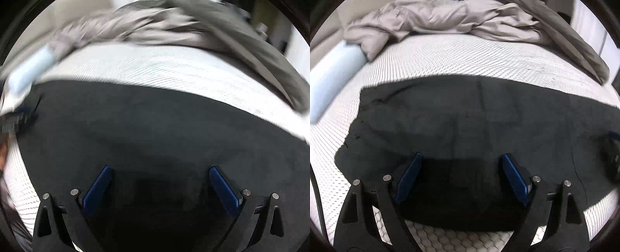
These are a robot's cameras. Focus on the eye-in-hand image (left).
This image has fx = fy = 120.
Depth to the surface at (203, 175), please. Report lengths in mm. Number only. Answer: 118
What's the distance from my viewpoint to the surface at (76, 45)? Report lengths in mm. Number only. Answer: 383
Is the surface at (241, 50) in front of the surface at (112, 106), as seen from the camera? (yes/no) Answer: no
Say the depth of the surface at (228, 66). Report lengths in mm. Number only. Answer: 292
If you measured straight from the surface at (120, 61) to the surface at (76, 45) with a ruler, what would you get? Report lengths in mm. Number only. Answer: 423
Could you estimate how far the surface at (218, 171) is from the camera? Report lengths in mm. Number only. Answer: 97
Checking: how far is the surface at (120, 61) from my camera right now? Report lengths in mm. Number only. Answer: 288
